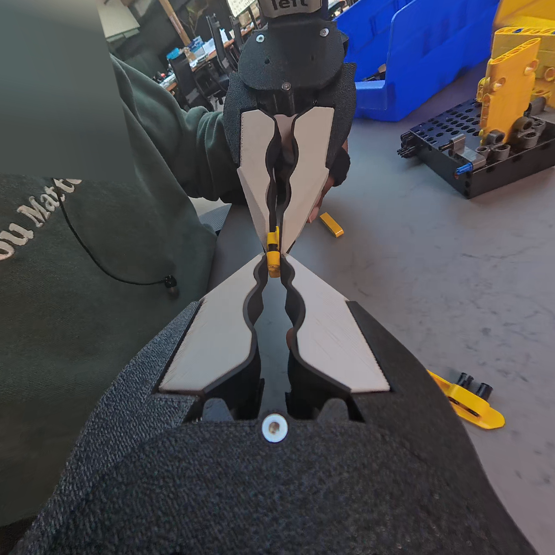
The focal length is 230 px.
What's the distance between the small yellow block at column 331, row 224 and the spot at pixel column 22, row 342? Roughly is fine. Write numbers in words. twenty-five centimetres
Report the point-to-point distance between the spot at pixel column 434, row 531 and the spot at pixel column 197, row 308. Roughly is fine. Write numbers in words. eight centimetres
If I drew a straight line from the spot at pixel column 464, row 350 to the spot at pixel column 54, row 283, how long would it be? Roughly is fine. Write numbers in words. twenty-eight centimetres
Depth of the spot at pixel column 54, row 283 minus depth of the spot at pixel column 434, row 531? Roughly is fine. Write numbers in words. fourteen centimetres
